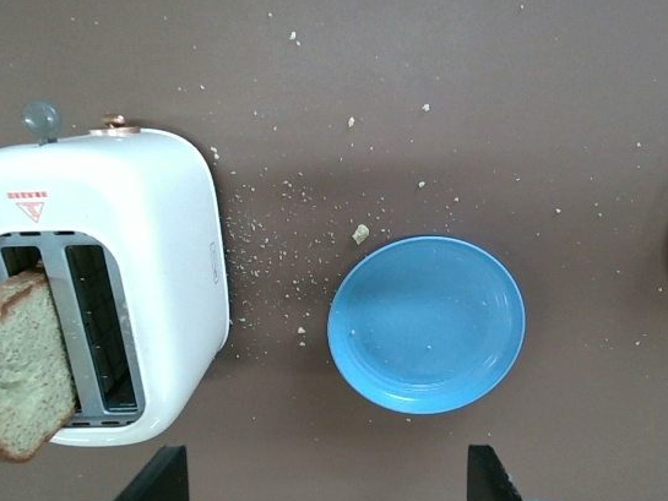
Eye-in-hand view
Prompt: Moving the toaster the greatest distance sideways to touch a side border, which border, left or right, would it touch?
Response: right

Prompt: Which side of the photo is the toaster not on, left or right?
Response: right

